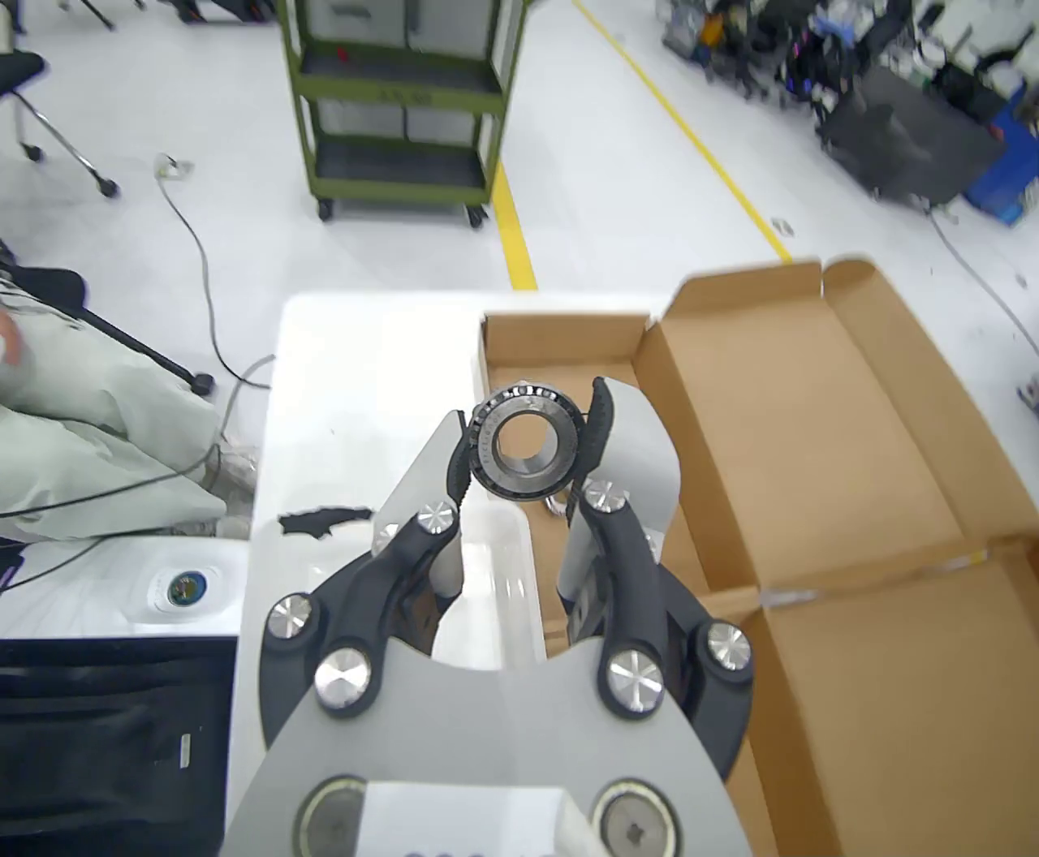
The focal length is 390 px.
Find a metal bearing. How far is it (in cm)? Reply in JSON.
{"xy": [536, 477], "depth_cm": 11.9}
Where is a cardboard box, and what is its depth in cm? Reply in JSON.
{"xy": [846, 474], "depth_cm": 35.7}
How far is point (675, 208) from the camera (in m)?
1.858
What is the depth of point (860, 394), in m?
0.391
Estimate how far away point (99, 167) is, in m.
1.341
